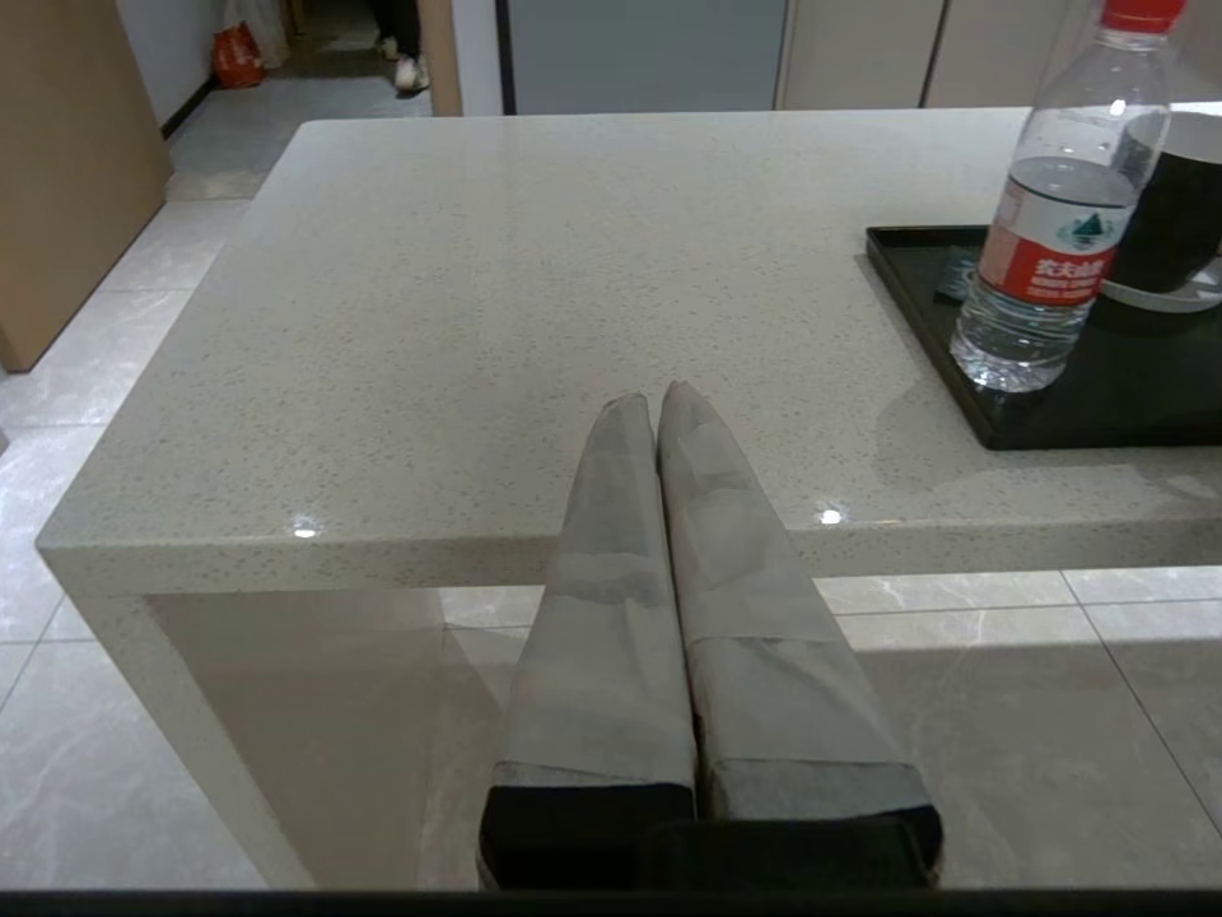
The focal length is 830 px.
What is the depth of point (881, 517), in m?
0.431
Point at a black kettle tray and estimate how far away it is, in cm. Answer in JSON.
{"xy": [1167, 383], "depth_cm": 51.5}
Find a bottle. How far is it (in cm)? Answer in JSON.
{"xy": [1100, 119], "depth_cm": 40.7}
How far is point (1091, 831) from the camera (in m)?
1.217
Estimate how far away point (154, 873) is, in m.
1.208
